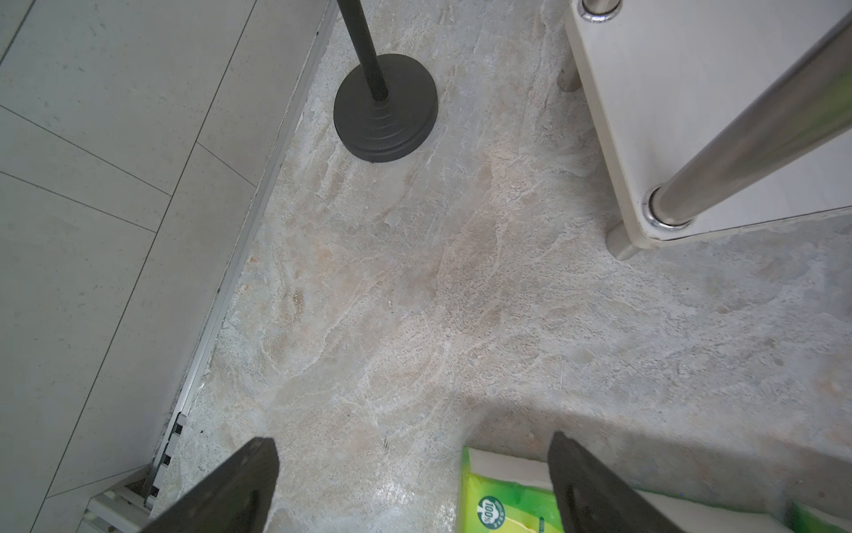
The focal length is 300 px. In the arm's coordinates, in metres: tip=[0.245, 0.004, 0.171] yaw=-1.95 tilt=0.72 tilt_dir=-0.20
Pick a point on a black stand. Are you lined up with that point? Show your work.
Black stand: pixel (386, 102)
Spot straight below the gripper: (445, 388)
Offset right in the picture: about -0.050 m
Offset up in the picture: about 0.257 m
Picture right, in the arm's axes = (cos(yaw), sin(yaw)) = (cos(-1.95), sin(-1.95)) = (-0.370, -0.929)
Picture up, in the arm's axes = (-sin(yaw), cos(yaw)) = (0.929, -0.370)
Move = offset right * picture right + offset up * picture up = -0.050 * (-0.370, -0.929) + 0.257 * (0.929, -0.370) = (0.257, -0.049) m
New position = tip + move = (0.245, 0.004) + (0.257, -0.049) = (0.502, -0.045) m
Distance to move = sqrt(0.257^2 + (-0.049)^2) = 0.262 m
Lined up (within 0.02 m)? 0.262 >= 0.02, so no
